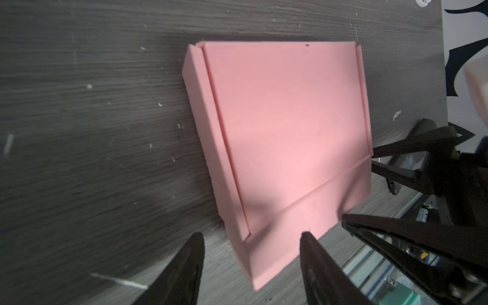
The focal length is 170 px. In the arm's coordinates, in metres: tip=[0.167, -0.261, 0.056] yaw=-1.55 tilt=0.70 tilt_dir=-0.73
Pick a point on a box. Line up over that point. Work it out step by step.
Box: pixel (285, 119)
Spot straight below the gripper: (242, 238)
Gap right in the picture ≈ 0.030 m
Gap up in the picture ≈ 0.067 m
Picture right, in the arm's axes = (cos(yaw), sin(yaw)) = (cos(-1.55), sin(-1.55)) = (0.021, -1.000)
Picture up, in the arm's axes = (-sin(yaw), cos(yaw)) = (1.000, 0.021)
Move = gap right * picture right + gap up * picture up = 0.030 * (0.021, -1.000) + 0.067 * (1.000, 0.021) = (0.068, -0.029) m
Target = tip + move = (0.167, -0.261) + (0.068, -0.029) = (0.235, -0.290) m
Distance to move = sqrt(0.068^2 + (-0.029)^2) = 0.074 m
Lined up before the move (within 0.02 m)? 0.074 >= 0.02, so no
